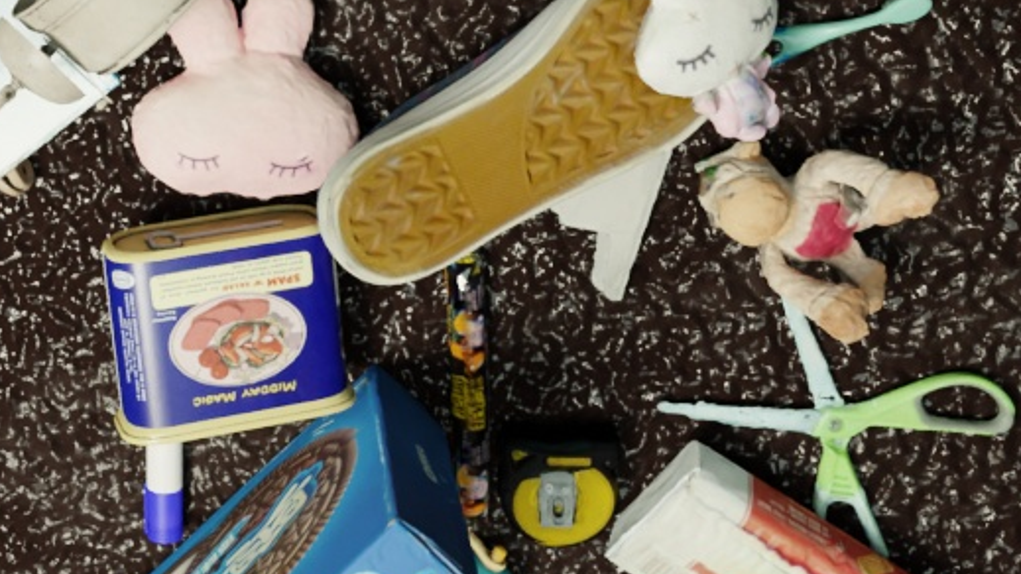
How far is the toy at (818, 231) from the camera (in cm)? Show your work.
Edges: (697, 168), (884, 268)
True span ≈ 9.8 cm
Span in the image = √((884 - 697)² + (268 - 168)²) = 212 px
Focal length ≈ 1810 px
Depth = focal length · true span / span in the image = 1810 · 9.8 / 212 = 83.7 cm
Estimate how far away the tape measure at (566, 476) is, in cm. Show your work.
Edges: (497, 469), (623, 469)
True span ≈ 6.2 cm
Span in the image = 623 - 497 = 126 px
Depth = focal length · true span / span in the image = 1810 · 6.2 / 126 = 89.1 cm
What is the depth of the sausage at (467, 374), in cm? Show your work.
Edges: (466, 256), (473, 532)
True span ≈ 13.7 cm
Span in the image = √((473 - 466)² + (532 - 256)²) = 276 px
Depth = focal length · true span / span in the image = 1810 · 13.7 / 276 = 89.8 cm
